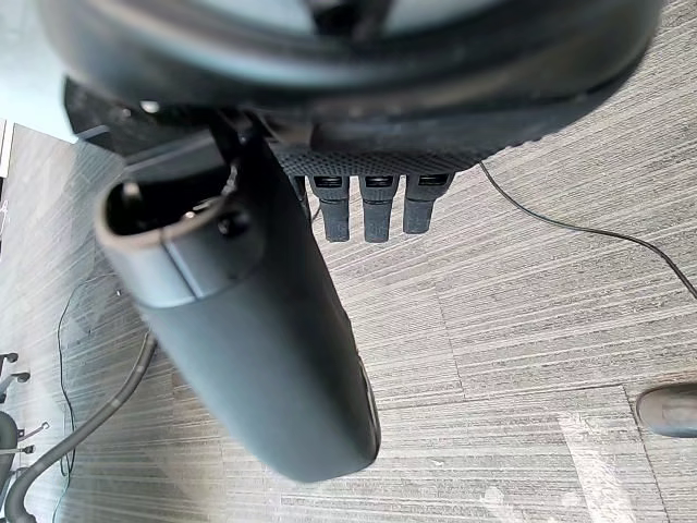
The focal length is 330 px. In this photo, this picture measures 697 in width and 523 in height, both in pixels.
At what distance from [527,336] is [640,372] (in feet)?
0.521

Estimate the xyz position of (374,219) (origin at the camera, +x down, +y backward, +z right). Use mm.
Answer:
(-22, -162, 11)

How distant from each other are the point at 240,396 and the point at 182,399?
1275mm

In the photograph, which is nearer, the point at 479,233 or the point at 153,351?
the point at 479,233

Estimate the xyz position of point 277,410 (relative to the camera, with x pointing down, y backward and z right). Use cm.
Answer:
(2.9, -6.5, -1.5)

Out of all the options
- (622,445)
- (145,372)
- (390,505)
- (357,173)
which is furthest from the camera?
(145,372)

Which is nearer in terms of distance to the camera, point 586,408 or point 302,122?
point 302,122

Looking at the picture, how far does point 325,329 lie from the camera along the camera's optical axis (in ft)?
0.216

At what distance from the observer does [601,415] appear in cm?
51.0

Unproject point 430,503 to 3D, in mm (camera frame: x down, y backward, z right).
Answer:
(467, -639, 153)

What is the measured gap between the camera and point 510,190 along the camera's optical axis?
62.1 centimetres

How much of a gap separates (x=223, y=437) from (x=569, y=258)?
1.014 metres

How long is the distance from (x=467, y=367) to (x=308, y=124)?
25.86 inches

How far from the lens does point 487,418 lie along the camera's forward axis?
0.600 meters

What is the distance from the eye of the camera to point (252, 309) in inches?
2.13

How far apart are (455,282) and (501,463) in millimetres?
331

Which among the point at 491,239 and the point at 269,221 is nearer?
the point at 269,221

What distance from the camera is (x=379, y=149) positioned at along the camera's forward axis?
0.213ft

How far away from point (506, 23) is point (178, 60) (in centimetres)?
4.1

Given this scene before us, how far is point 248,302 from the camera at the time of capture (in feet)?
0.175

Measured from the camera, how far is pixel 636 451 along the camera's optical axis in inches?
18.81

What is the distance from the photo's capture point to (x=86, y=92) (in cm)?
4.9

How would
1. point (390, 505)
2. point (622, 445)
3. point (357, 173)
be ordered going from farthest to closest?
1. point (390, 505)
2. point (622, 445)
3. point (357, 173)
